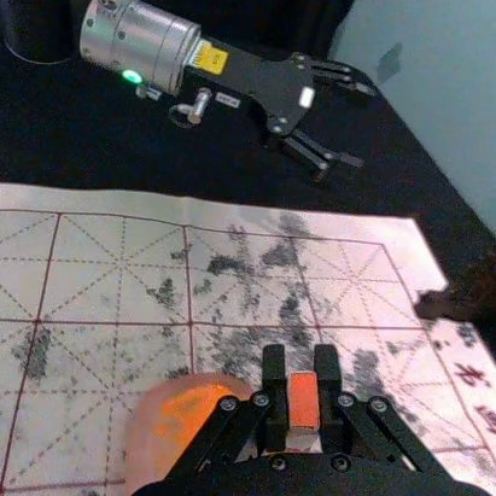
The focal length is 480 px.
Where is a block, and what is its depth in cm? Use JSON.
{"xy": [303, 403], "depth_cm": 14.0}
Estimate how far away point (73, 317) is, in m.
0.313
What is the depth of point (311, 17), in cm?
91.9
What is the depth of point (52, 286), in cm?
32.6
